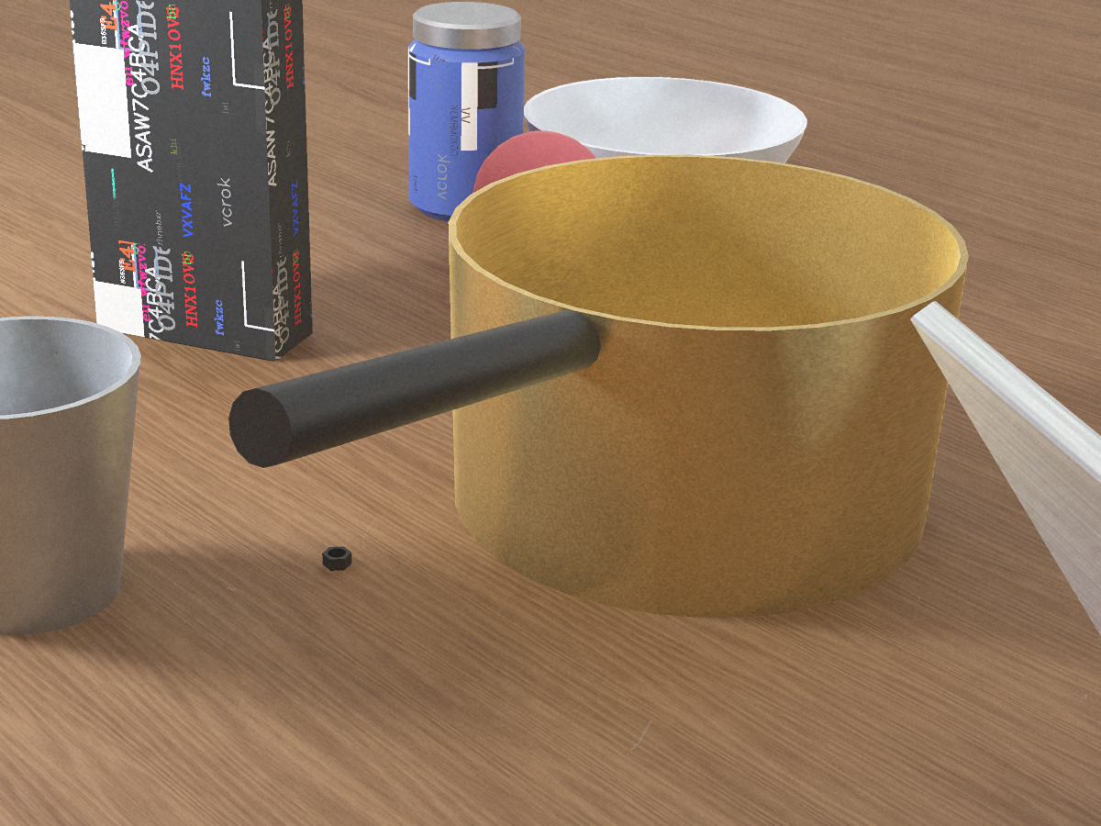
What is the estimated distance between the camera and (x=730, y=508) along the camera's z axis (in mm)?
646

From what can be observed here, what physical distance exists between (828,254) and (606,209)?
0.323 feet

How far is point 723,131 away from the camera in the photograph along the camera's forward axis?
3.789 feet

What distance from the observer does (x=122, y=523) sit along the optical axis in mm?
655

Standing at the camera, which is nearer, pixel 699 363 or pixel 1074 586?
pixel 1074 586

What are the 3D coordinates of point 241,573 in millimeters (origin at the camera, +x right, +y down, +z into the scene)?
(-116, 60, 686)

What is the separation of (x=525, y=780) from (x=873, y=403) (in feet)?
0.61

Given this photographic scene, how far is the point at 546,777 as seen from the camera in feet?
1.89

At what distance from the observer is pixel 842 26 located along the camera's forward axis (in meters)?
1.53

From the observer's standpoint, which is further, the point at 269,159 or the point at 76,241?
the point at 76,241

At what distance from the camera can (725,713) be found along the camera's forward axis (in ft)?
2.00

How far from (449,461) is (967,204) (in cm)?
47.0

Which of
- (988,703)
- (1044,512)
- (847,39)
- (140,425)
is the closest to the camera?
(1044,512)

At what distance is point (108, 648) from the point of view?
637mm

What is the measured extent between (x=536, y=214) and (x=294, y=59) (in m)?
0.14

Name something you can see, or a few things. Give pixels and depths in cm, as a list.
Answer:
- nut (337, 558): 68.8 cm
- jar (461, 97): 101.5 cm

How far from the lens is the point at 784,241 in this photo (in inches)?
31.38

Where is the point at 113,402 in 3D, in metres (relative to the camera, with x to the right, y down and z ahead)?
(-0.149, -0.004, 0.618)
